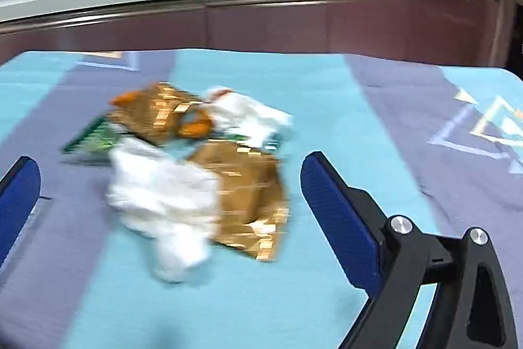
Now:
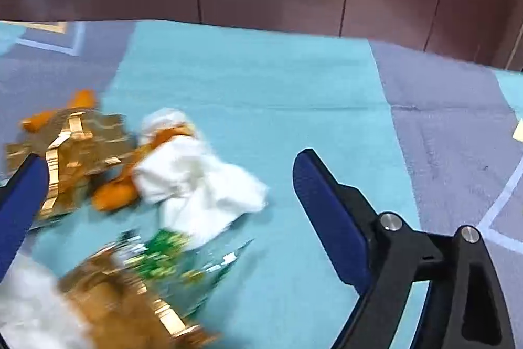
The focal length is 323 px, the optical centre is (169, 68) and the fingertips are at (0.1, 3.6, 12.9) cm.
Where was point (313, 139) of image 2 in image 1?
[305, 104]
